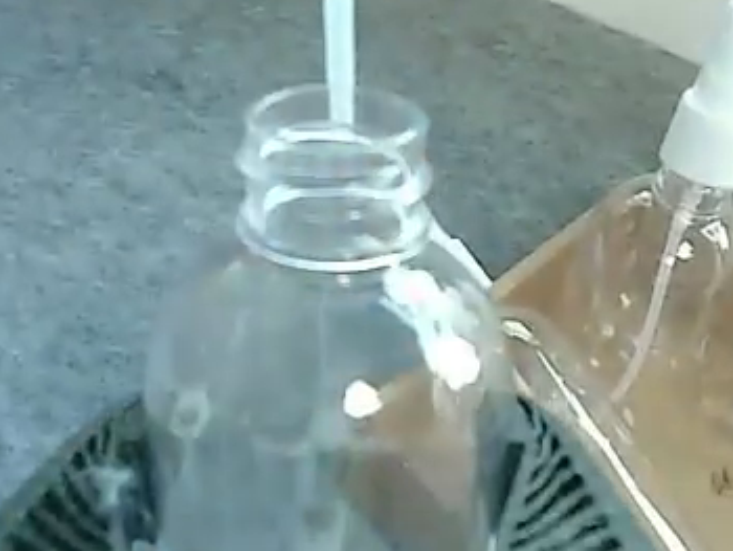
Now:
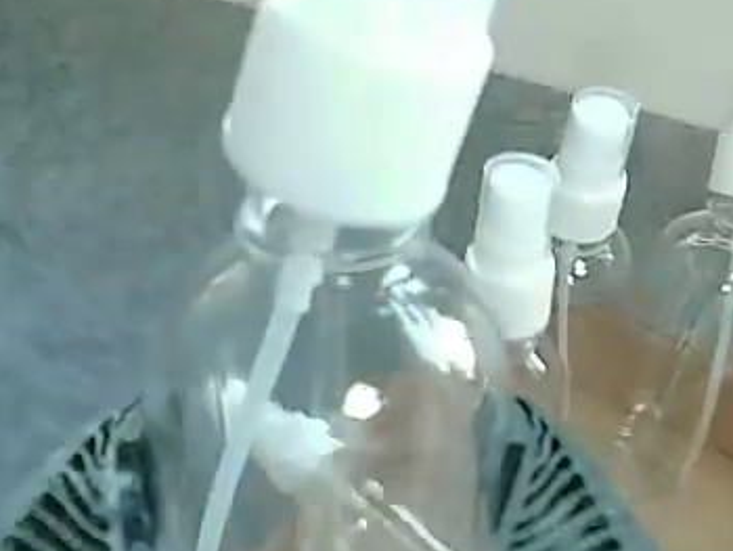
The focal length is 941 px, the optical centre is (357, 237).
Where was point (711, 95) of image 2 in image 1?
out of view
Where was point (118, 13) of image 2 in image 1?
out of view
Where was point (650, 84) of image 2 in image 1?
out of view
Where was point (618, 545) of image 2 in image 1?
on the gripper
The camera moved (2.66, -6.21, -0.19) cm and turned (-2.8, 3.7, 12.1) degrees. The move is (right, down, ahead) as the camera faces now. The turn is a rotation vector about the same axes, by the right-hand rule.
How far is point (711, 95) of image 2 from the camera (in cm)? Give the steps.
In image 1: out of view, so can't triangulate
Depth ~ 45.4 cm
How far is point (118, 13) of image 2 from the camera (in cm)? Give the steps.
In image 1: out of view, so can't triangulate
Depth ~ 51.4 cm
